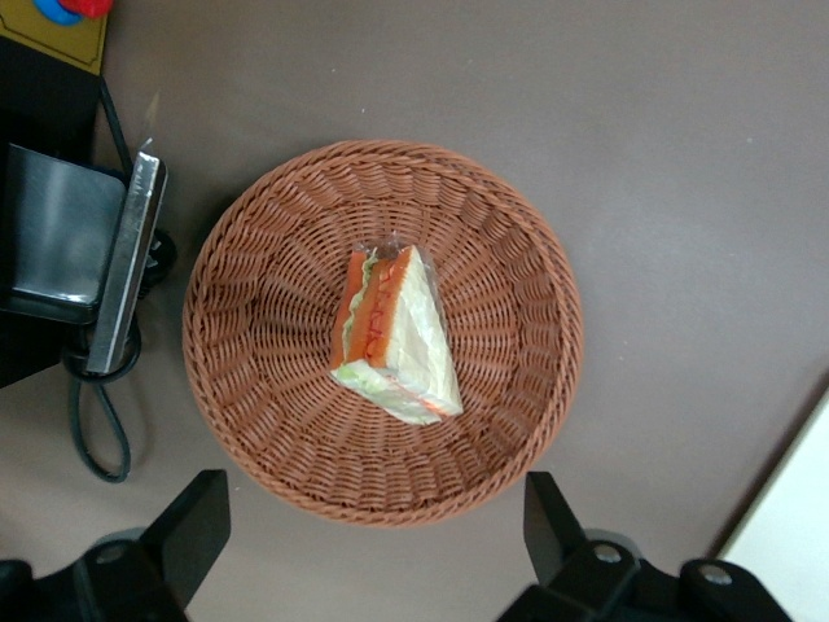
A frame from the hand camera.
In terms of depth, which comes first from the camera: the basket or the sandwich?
sandwich
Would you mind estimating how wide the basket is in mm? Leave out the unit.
288
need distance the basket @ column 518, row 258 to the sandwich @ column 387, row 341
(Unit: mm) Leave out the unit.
136
